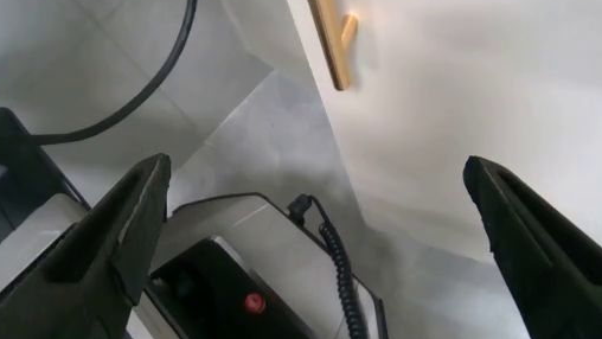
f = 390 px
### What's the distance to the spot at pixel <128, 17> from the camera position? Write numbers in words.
sixty-five centimetres

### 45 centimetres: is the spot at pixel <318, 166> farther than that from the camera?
yes

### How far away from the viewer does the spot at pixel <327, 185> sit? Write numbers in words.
eighty-six centimetres

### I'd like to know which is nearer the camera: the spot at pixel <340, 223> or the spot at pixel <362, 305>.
the spot at pixel <362, 305>

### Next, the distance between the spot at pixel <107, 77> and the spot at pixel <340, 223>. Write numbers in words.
fifty-three centimetres

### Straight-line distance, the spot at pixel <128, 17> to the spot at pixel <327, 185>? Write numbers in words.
fifty centimetres

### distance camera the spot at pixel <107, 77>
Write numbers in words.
sixty-nine centimetres

